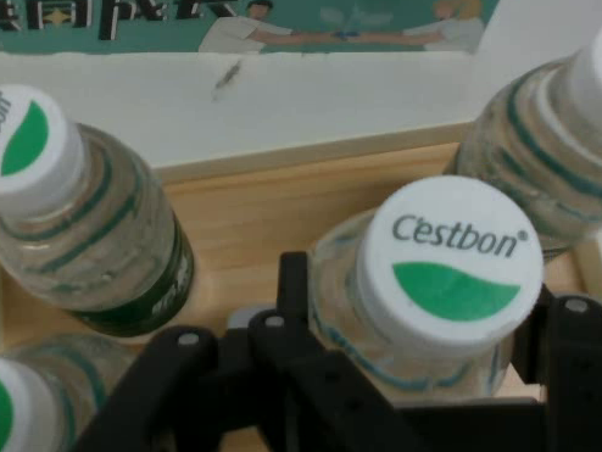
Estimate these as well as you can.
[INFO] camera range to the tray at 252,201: 14.8 inches
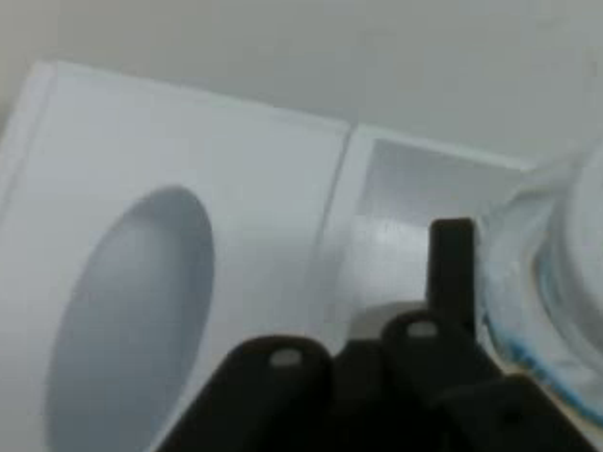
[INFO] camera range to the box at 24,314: 13.6 inches
